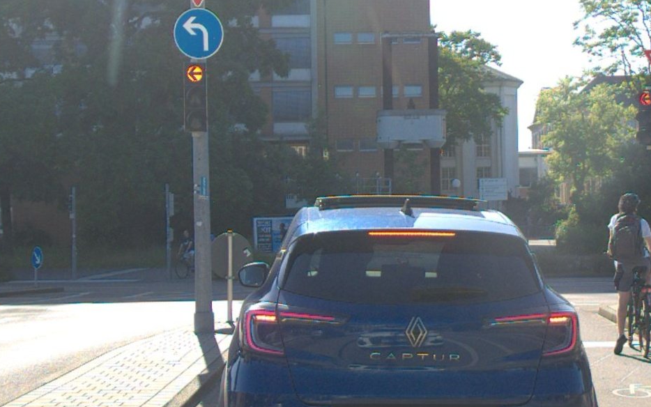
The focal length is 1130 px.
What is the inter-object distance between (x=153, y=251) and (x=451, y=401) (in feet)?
168

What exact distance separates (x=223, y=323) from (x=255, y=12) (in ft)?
170

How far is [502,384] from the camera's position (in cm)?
482

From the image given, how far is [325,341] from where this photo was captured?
15.9ft

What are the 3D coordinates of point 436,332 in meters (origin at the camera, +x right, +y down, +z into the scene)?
(0.47, 0.52, 4.76)

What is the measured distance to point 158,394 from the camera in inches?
358

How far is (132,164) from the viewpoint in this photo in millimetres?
51200

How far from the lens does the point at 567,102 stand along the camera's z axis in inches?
3090

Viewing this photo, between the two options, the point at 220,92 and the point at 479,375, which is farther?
the point at 220,92

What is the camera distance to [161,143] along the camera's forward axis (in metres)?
53.1

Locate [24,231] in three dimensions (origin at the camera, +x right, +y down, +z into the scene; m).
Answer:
(-17.35, 1.54, 66.43)

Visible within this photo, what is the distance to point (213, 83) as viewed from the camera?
179 ft

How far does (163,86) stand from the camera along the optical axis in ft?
172

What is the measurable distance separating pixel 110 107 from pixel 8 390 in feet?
137

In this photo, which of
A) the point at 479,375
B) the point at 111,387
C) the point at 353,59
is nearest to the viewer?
the point at 479,375

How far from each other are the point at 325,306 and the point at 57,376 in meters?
5.82

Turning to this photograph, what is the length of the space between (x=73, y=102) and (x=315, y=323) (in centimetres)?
4919

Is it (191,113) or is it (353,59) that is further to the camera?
(353,59)

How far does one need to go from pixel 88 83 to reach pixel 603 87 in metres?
35.7

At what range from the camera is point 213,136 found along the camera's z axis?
5341 centimetres

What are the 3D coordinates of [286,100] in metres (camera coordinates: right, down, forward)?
(-2.75, -6.94, 79.96)

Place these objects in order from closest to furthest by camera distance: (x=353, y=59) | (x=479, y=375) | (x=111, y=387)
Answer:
(x=479, y=375) → (x=111, y=387) → (x=353, y=59)

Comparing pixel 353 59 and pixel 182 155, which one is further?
pixel 353 59
